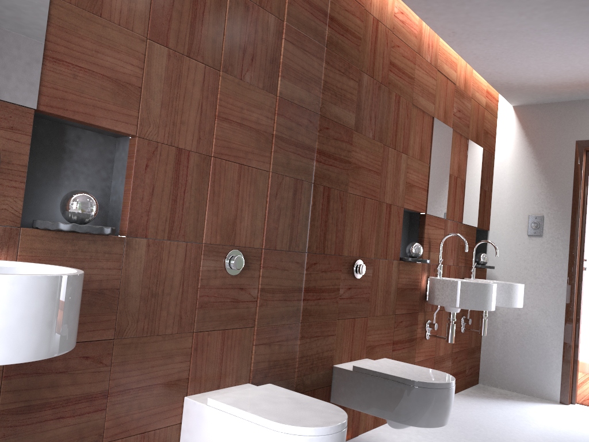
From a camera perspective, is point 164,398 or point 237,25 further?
point 237,25

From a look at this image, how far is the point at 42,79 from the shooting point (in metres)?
1.38

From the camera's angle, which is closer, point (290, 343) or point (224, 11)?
point (224, 11)

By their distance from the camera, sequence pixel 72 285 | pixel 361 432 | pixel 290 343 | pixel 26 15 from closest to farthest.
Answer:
pixel 72 285 < pixel 26 15 < pixel 361 432 < pixel 290 343

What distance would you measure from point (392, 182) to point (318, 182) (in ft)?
1.23

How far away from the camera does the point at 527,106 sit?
1.78 m

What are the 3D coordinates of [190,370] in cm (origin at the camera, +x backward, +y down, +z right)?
(-181, 53, -37)

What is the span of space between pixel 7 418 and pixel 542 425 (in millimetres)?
1591

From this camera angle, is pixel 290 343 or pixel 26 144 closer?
pixel 26 144

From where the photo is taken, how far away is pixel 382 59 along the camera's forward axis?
7.11ft

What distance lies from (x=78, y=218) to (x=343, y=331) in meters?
1.18

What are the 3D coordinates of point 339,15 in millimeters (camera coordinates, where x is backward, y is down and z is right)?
(-2332, -940, 206)

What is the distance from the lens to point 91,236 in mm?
1507

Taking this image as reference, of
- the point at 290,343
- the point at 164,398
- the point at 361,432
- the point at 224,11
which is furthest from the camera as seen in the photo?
the point at 290,343

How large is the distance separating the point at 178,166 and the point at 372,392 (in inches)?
45.7

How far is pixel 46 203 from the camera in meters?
1.52

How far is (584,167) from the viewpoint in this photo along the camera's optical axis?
165cm

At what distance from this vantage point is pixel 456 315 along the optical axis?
1857mm

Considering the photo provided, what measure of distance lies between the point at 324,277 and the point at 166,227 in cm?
80

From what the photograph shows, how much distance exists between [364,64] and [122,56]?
3.52 ft

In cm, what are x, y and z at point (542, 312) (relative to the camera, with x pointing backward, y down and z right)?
(-168, 30, 82)

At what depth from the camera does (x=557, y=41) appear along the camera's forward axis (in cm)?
174

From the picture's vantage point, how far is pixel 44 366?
1.41 m
